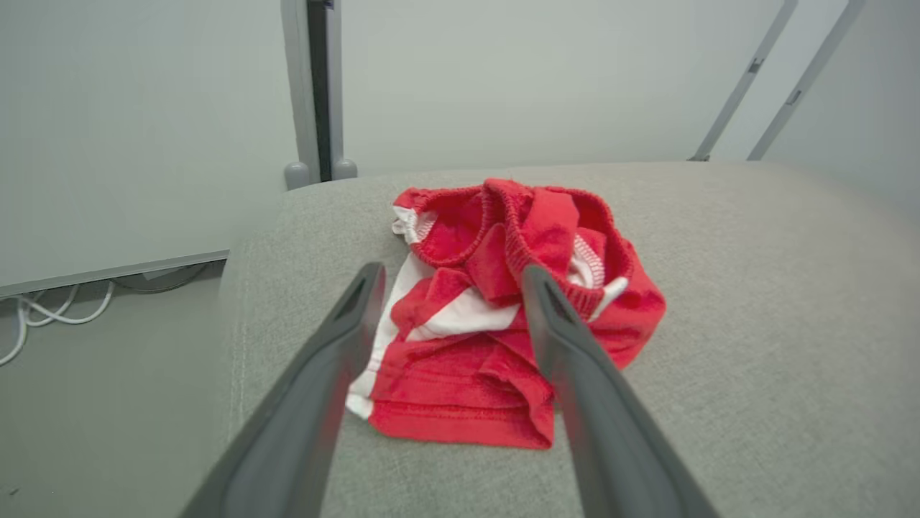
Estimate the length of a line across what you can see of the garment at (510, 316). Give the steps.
Actual size ~ 12.8 cm
Edges: (493, 444), (529, 187)
Apparent size = sqrt((529 - 493)**2 + (444 - 187)**2) = 260 px
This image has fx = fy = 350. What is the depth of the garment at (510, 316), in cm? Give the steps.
Distance = focal length * actual size / apparent size = 350 * 12.8 / 260 = 17.2 cm
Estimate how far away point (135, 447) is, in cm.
44.1
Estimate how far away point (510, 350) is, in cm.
18.9
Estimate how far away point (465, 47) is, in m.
0.567
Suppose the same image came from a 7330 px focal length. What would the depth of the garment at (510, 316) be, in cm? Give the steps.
Distance = focal length * actual size / apparent size = 7330 * 12.8 / 260 = 360.9 cm
